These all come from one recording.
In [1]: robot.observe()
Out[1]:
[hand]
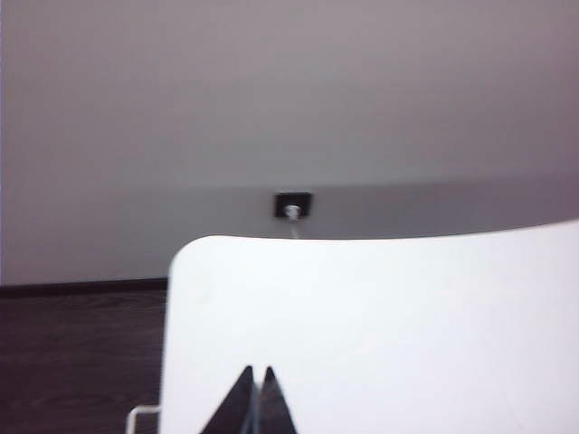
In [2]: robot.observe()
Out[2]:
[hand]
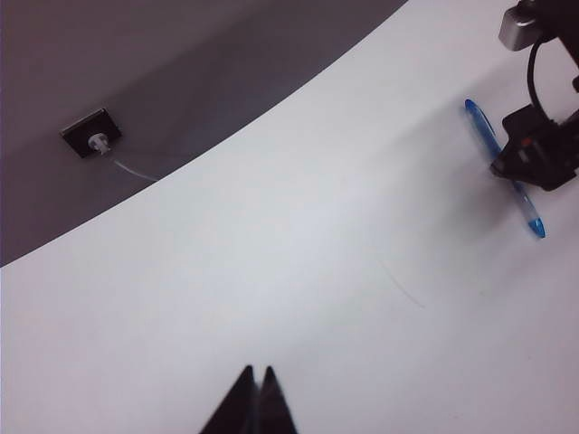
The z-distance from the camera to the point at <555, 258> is 36.9cm.
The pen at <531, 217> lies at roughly 38.2cm from the camera.
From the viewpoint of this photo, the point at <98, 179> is 88.1cm away.
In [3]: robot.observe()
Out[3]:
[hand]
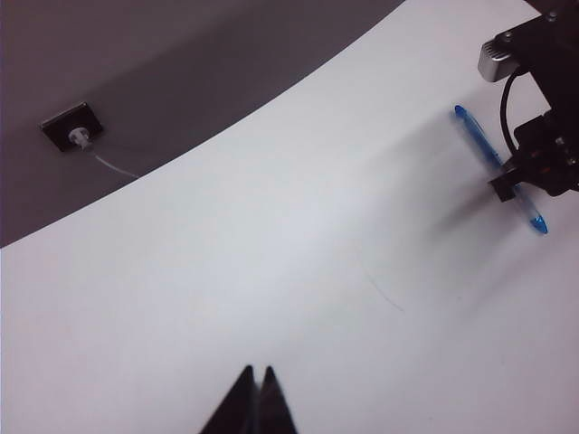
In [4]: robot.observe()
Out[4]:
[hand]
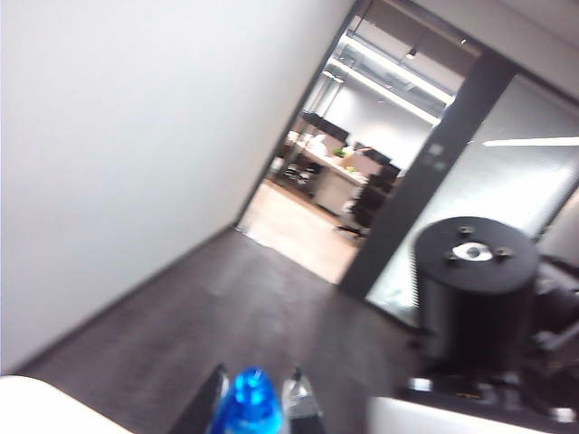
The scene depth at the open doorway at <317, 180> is 462.7cm.
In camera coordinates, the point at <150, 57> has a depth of 115.4cm.
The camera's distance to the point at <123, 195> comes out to 141.9cm.
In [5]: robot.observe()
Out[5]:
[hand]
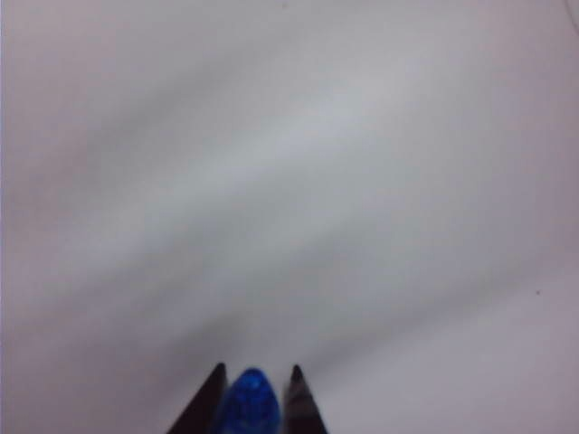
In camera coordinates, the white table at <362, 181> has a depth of 13.7cm.
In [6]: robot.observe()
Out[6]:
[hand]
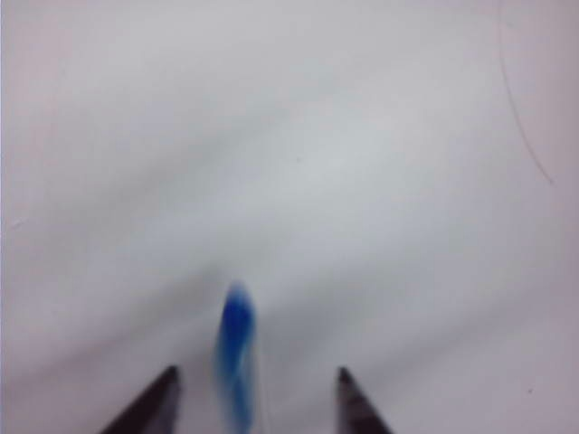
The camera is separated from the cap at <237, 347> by 15.2cm.
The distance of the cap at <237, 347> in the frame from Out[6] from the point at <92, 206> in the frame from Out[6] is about 7.1cm.
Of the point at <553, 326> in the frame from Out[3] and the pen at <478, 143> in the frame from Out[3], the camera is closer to the point at <553, 326> in the frame from Out[3].
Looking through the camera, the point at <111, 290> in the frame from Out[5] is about 13.4cm away.
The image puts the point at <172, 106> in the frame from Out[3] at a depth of 87.3cm.
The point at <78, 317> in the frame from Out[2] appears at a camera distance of 34.6cm.
